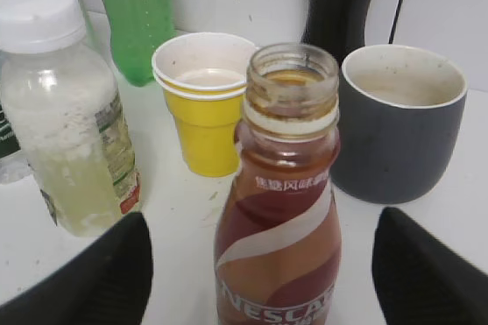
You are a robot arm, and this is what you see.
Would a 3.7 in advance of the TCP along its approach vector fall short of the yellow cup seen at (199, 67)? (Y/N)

Y.

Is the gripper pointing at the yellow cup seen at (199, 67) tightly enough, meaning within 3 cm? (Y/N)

N.

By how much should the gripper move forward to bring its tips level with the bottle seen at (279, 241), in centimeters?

3 cm.

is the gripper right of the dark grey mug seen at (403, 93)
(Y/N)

N.

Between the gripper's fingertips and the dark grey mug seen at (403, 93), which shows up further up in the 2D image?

The dark grey mug seen at (403, 93).

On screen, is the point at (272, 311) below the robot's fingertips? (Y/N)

Y.

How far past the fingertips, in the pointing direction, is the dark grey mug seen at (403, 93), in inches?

8 in.

